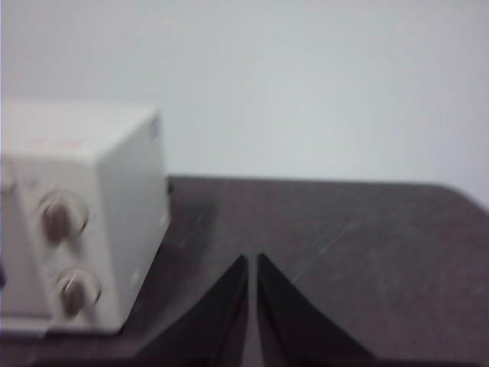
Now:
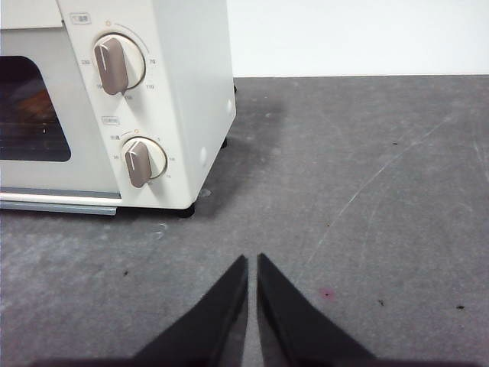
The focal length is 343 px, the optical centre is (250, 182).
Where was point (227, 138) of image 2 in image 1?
[161, 246]
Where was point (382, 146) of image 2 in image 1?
[296, 253]
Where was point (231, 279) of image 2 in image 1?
on the gripper
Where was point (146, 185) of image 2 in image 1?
[78, 313]
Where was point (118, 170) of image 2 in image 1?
[52, 299]
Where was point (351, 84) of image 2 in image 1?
[274, 187]
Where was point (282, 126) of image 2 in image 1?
[212, 231]
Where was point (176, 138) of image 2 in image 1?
[110, 272]
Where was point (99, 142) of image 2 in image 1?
[36, 274]
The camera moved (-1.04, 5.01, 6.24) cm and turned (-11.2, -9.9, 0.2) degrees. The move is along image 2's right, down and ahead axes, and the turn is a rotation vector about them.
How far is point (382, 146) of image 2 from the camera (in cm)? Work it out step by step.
In image 1: (296, 253)
Lens distortion: small
Without the rotation = (296, 253) rotated by (11.2, 9.9, -0.2) degrees = (357, 186)
Parallax in y = 186 - 146 = 40 px
Pixels from centre = 186 - 182 = 4 px
Depth = (focal length * move down - pixels from centre * move ahead) / parallax = (343 * 5.01 - 4 * 6.24) / 40 = (1718.43 - 24.96) / 40 = 1693.47 / 40 = 42.3 cm
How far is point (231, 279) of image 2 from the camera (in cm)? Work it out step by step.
In image 1: it moves with the camera, so can't triangulate
Estimated depth ~ 9.9 cm
